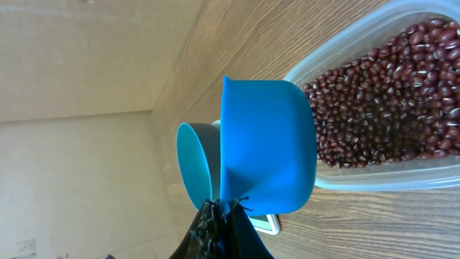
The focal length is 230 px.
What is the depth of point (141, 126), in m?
1.139
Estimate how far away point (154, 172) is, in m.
1.141
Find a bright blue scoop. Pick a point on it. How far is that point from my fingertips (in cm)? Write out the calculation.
Where the fingertips would meet: at (227, 214), depth ≈ 9.5 cm
Bright blue scoop: at (267, 125), depth ≈ 10.9 cm
Forward = object depth − fingertip depth = 10.9 − 9.5 = 1.4 cm
Right of the fingertips ≈ 1.9 cm
Down from the fingertips ≈ -3.6 cm
Distance = √(forward² + right² + down²) = √(1.4² + 1.9² + (-3.6)²) = 4.3 cm
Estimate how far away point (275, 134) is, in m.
0.108
